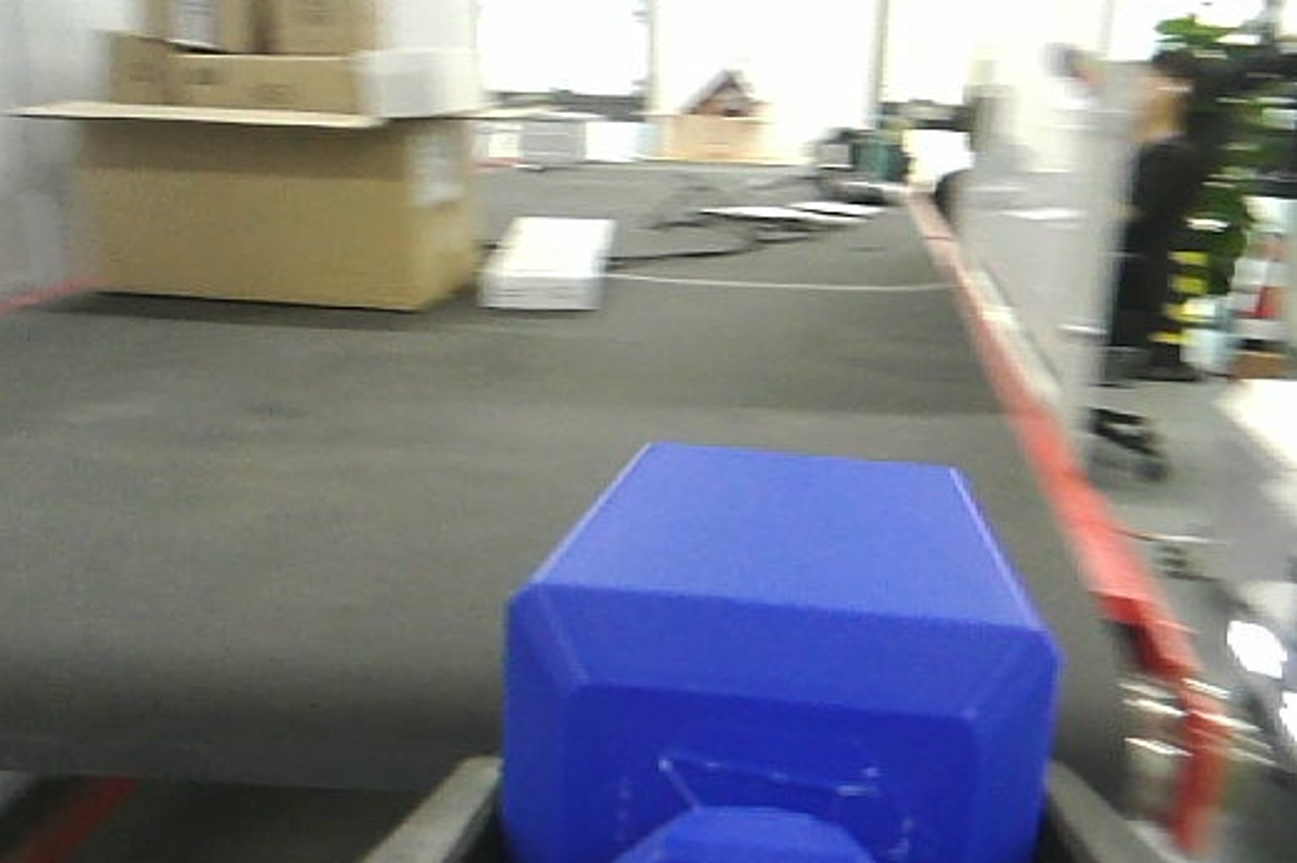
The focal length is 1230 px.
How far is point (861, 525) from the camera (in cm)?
13.0
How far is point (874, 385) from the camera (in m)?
1.371
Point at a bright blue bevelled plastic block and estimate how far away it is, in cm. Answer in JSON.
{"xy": [781, 662], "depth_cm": 9.8}
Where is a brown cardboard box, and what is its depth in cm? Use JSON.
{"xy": [332, 31], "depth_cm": 158.4}
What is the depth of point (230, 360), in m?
1.376
